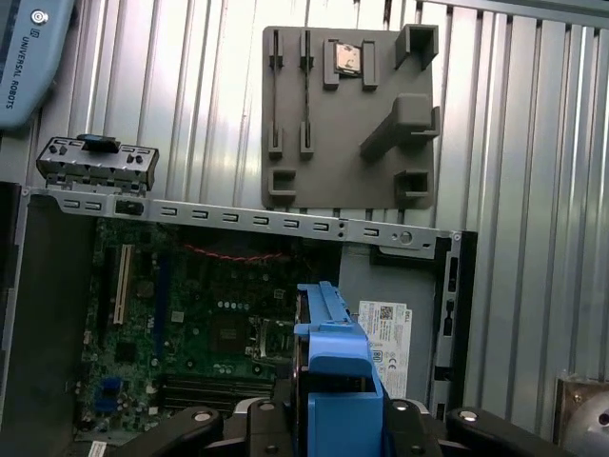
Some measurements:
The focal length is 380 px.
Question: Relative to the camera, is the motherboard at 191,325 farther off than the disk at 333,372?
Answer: yes

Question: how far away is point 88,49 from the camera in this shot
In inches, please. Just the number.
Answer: 17.2

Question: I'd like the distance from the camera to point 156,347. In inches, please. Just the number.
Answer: 16.3

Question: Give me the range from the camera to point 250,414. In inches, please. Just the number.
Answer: 4.1

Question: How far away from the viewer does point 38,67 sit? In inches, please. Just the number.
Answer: 15.8

